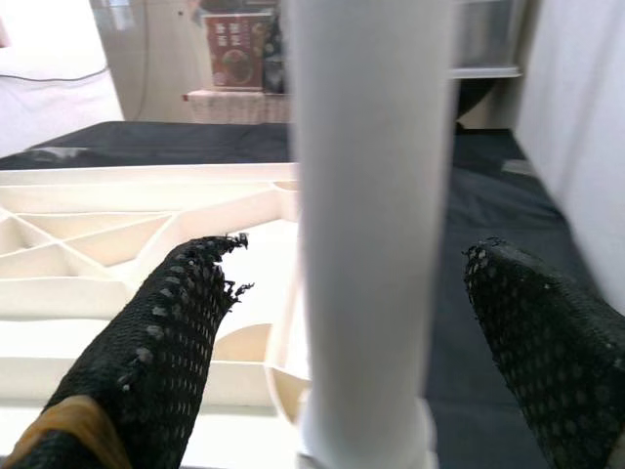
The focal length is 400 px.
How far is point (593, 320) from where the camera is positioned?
6.3 centimetres

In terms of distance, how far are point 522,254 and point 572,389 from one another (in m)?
0.029

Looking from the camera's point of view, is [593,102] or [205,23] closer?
[593,102]

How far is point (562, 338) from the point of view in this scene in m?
0.065

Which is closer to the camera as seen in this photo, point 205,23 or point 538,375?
point 538,375

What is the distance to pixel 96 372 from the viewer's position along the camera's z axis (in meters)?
0.057

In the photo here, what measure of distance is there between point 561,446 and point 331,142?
6.2 centimetres

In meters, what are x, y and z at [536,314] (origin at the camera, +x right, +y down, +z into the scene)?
(0.040, 0.015, 0.071)

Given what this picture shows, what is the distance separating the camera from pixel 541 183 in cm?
51.8

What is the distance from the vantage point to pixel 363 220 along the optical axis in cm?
7.3

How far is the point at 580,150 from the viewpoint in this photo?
41.1 centimetres

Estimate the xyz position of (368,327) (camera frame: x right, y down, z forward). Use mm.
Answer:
(12, 21, 86)

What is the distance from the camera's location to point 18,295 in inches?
11.30

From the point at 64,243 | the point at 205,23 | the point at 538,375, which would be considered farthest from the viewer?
the point at 205,23

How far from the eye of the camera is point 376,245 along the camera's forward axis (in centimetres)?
7.6

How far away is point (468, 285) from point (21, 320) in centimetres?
31.2
